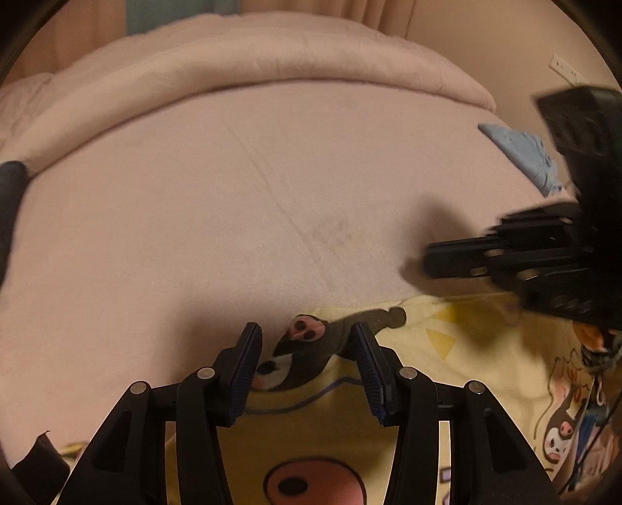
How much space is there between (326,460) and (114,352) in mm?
122

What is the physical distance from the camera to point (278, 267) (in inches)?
5.16

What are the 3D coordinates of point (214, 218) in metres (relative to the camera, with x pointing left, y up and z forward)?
(0.061, 0.029, 0.142)

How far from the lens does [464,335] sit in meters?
0.125

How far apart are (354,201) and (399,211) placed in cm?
3.6

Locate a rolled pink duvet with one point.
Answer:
(249,58)

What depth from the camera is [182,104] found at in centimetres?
22.9

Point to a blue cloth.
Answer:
[521,152]

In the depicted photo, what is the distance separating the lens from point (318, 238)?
145 mm

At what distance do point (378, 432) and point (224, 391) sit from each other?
78 mm

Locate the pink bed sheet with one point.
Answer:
(233,218)

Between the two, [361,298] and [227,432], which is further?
[361,298]

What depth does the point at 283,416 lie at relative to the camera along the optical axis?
0.097 meters

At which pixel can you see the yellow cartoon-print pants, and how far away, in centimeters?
(459, 350), 12.1 centimeters

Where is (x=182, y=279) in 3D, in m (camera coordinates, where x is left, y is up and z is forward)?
(0.070, -0.009, 0.119)

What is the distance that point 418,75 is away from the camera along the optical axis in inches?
13.36

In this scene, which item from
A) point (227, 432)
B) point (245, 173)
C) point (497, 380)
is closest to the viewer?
point (227, 432)

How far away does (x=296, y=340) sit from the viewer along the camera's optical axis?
114mm

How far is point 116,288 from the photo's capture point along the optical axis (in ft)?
0.355

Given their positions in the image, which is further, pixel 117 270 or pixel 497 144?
pixel 497 144

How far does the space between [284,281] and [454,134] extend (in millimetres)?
349
